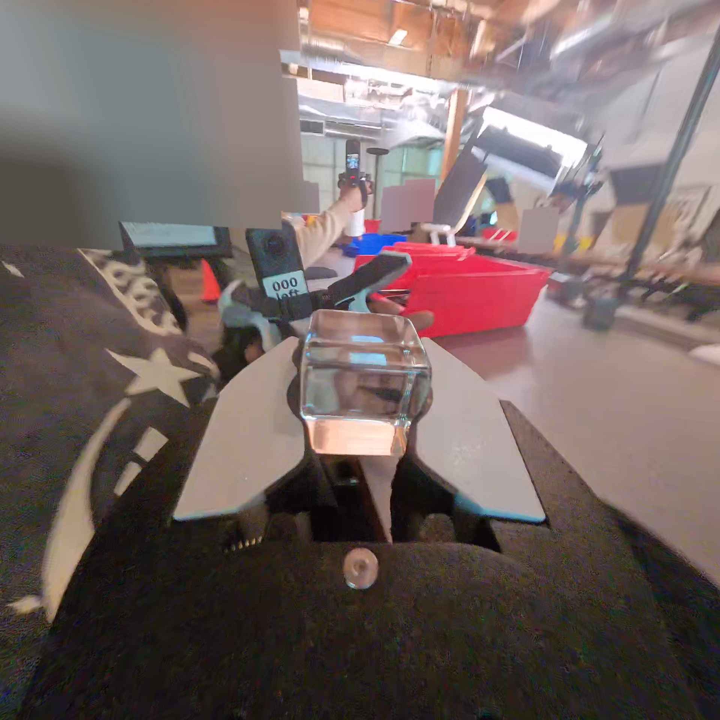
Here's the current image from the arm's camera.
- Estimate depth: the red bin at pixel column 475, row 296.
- 472 millimetres
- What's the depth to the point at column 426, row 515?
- 75 millimetres
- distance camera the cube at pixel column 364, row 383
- 88 millimetres
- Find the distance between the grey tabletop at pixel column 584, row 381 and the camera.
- 378 millimetres
